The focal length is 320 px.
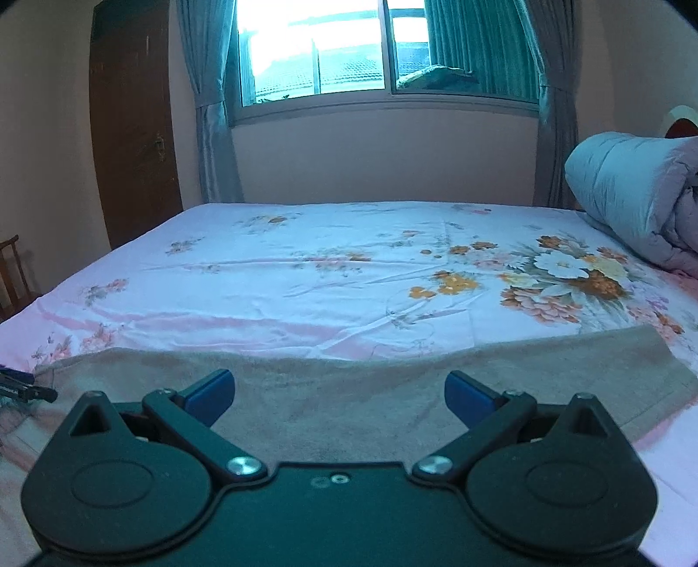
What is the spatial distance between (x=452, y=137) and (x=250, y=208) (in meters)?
0.94

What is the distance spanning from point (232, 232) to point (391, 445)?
0.77 meters

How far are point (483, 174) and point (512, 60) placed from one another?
0.69 metres

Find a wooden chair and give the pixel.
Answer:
(13, 274)

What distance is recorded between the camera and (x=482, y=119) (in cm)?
124.0

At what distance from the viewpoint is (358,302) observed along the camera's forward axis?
434 millimetres

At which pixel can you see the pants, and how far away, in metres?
[392,384], 0.287 metres

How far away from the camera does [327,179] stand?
57.79 inches

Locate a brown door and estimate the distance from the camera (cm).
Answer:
(130, 122), 145.8 cm

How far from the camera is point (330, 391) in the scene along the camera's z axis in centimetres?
28.4

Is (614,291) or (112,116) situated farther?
(112,116)

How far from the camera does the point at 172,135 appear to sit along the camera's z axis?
1468mm

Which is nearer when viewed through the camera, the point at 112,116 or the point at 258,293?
the point at 258,293

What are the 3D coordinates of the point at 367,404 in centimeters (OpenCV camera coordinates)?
(1.9, 9.2, 26.7)

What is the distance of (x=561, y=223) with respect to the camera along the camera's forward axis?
777mm

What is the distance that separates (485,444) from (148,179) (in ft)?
6.89

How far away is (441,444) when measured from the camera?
0.22 meters

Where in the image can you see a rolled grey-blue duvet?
(632, 196)

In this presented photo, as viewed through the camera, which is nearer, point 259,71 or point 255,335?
point 255,335

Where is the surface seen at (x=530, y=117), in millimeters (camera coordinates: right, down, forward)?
(872, -849, 1181)

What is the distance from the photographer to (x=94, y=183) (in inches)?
66.49
